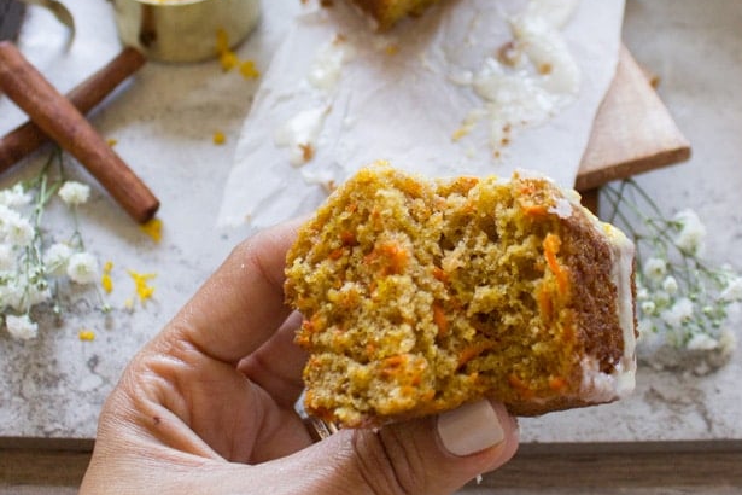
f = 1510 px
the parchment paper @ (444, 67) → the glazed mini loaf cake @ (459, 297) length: 0.133 meters
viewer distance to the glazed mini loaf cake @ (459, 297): 0.355 meters
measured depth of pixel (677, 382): 0.426 meters
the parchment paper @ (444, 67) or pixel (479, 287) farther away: The parchment paper @ (444, 67)
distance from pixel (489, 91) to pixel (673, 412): 0.112 meters
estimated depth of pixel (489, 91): 0.467 meters
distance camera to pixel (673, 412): 0.419 meters
